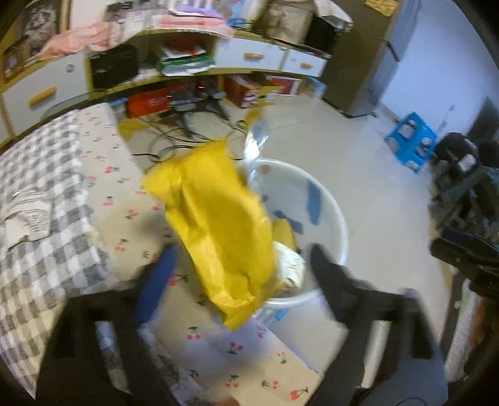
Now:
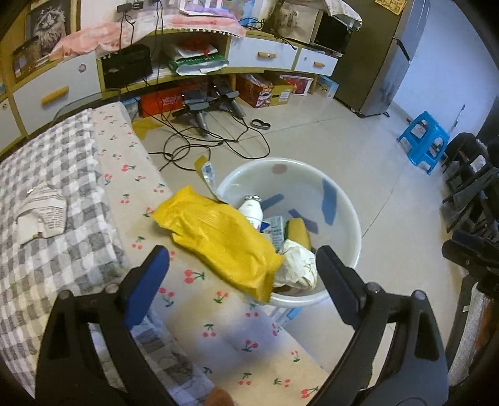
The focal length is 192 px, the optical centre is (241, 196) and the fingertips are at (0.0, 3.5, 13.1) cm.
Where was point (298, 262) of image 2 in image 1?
[282, 264]
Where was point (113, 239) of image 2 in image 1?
[97, 242]
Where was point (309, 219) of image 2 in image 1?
[294, 220]
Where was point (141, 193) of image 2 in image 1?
[124, 195]
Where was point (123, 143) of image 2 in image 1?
[107, 145]
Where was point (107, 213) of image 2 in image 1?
[91, 215]
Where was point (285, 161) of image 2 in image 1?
[270, 162]
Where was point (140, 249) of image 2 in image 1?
[123, 251]
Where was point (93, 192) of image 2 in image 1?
[77, 194]
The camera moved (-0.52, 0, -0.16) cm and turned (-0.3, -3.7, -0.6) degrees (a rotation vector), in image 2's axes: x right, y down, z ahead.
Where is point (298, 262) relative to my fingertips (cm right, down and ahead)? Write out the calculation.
In image 1: (282, 264)
Lens distortion: small
With the camera's turn undone = (282, 264) rotated by (0.3, 3.7, 0.6) degrees = (294, 264)
Disparity in x = 294 − 298 = -4 px, too small to triangulate
Depth ≈ 18.3 cm
Right of the camera ≈ 5.8 cm
Down from the camera ≈ 6.8 cm
Offset = (right, down, depth) − fingertips = (5.8, 6.8, 18.3) − (0.0, 3.5, 13.1) = (5.8, 3.3, 5.2) cm
Between the fingers? no
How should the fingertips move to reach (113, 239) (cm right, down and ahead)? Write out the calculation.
In image 1: (97, 242)
Lens distortion: too large to triangulate
Depth ≈ 14.5 cm
Right of the camera ≈ -11.7 cm
Down from the camera ≈ 3.9 cm
Offset = (right, down, depth) − fingertips = (-11.7, 3.9, 14.5) − (0.0, 3.5, 13.1) = (-11.7, 0.4, 1.4) cm
Between the fingers? no
